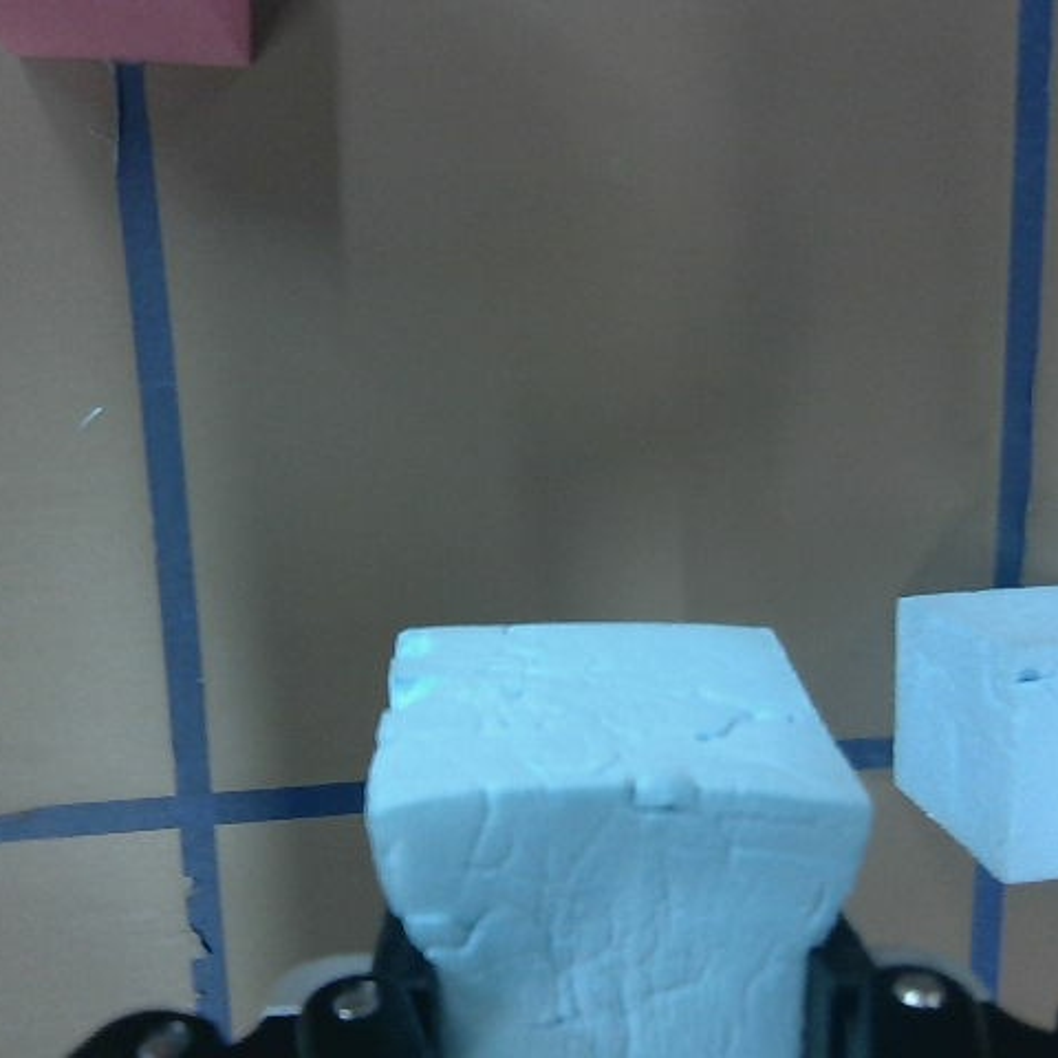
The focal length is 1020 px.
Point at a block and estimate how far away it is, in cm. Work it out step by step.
Position in the image: (618, 814)
Edges: (371, 840), (865, 840)
Size in pixels = 865 − 371 = 494 px
Physical size ≈ 5.8 cm
Distance from the camera = focal length × physical size ÷ size in pixels = 1020 × 5.8 ÷ 494 = 12.0 cm
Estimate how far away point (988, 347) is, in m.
0.29
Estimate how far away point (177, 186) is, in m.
0.27
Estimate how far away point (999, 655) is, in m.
0.25
